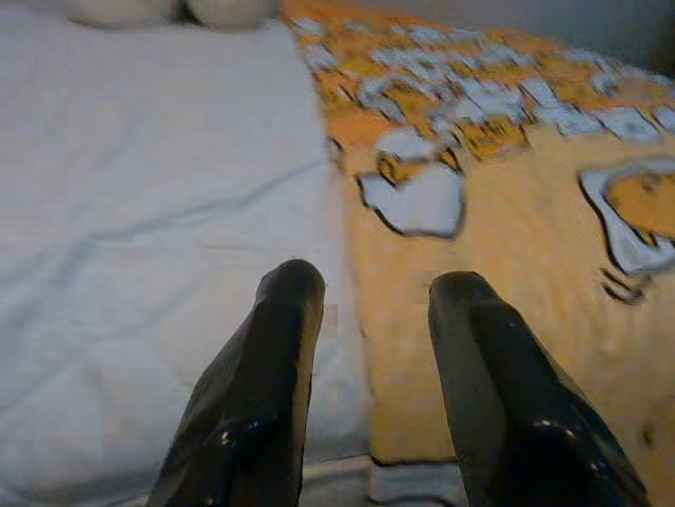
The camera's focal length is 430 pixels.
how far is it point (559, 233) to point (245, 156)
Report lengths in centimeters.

35.5 centimeters

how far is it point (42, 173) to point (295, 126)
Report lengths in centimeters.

30.5 centimeters

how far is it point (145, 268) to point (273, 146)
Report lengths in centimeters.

25.5 centimeters

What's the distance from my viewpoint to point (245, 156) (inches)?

20.1 inches

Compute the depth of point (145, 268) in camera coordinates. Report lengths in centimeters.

34.6 centimeters

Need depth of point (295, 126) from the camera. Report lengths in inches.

23.3 inches

